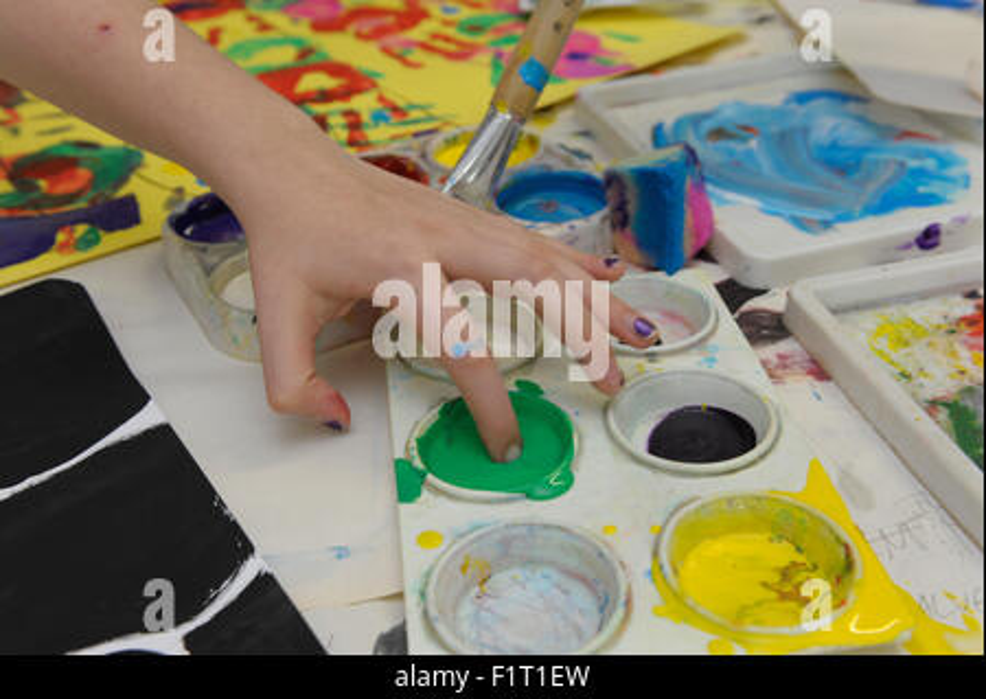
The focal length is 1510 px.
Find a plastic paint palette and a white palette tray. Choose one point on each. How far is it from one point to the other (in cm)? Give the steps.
Plastic paint palette: pixel (616, 520), depth ~ 44.3 cm
White palette tray: pixel (603, 485), depth ~ 45.5 cm
Difference in the image plane ~ 1.0 cm
Depth difference = 45.5 - 44.3 = 1.2 cm
Straight-line distance = sqrt(difference in the image plane**2 + depth difference**2) = sqrt(1.0**2 + 1.2**2) = 1.6 cm
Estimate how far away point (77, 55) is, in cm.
49.2
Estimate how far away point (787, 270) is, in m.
0.554
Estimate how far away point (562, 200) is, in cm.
60.6
